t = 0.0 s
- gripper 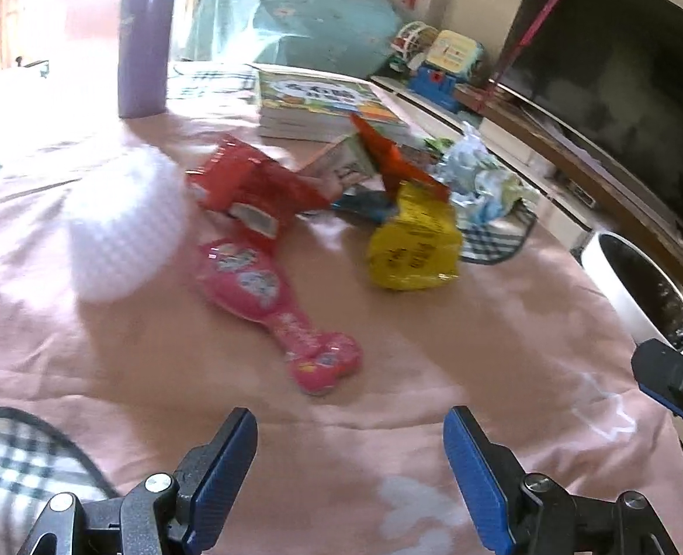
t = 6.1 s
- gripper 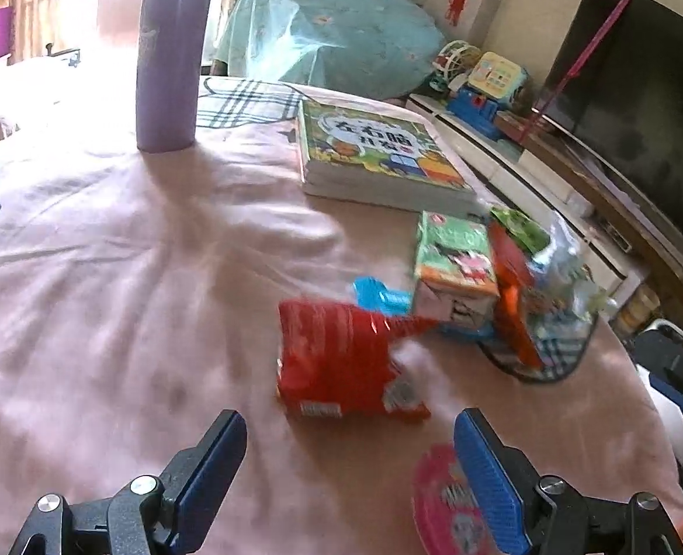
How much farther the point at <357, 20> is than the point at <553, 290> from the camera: 44.8 inches.
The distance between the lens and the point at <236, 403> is 6.2 inches.
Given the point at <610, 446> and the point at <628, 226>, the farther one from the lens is the point at <628, 226>.
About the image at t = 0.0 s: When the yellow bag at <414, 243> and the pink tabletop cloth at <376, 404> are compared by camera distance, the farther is the yellow bag.
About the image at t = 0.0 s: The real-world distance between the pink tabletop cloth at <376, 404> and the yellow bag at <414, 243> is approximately 3.4 inches.
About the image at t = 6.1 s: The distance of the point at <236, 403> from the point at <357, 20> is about 67.9 inches.
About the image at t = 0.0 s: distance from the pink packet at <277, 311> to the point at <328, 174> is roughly 3.8 inches
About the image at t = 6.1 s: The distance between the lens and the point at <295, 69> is 51.5 inches.
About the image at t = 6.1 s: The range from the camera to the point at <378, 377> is 5.7 inches.
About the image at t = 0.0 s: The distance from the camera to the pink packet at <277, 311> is 7.0 inches.
